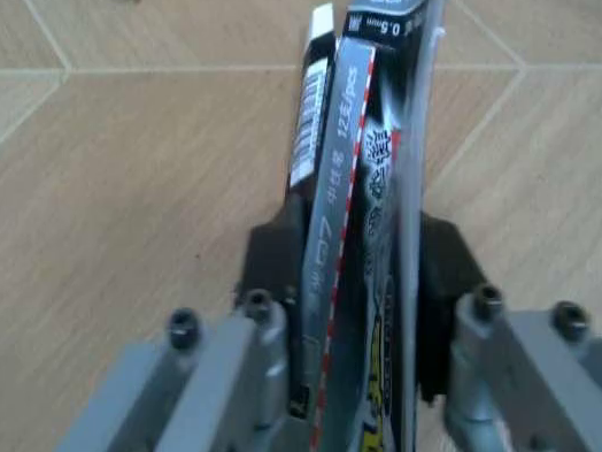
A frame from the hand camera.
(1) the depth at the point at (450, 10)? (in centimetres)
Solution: 17.8 cm.
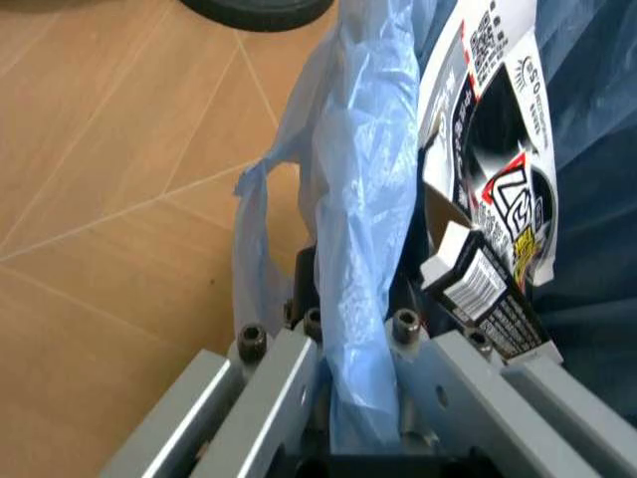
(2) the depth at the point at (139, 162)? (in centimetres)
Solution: 47.9 cm.
